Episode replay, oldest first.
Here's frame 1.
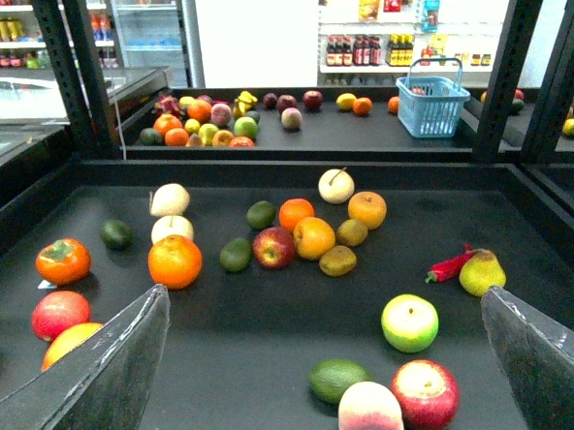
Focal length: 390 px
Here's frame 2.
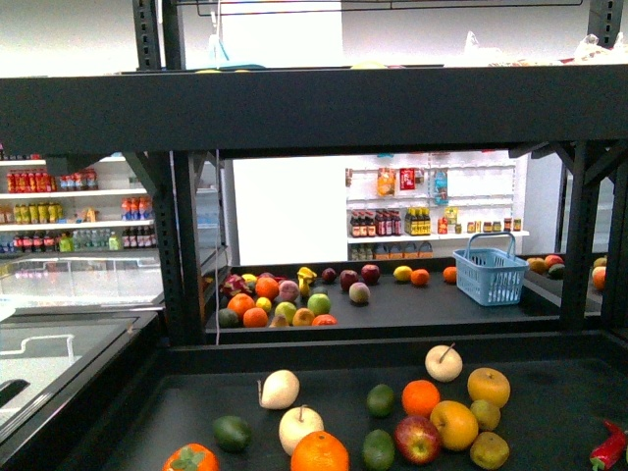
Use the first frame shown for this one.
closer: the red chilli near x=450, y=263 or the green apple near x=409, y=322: the green apple
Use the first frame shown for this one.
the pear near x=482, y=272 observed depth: 65.5 cm
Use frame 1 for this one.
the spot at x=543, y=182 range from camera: 91.8 cm
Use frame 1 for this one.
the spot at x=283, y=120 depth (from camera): 146.0 cm
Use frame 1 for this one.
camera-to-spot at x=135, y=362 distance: 8.2 cm
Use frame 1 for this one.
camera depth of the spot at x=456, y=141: 133.8 cm
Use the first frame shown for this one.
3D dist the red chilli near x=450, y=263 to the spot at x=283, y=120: 92.2 cm
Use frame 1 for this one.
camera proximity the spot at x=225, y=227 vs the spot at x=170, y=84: the spot at x=225, y=227
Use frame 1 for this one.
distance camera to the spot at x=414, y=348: 56.4 cm
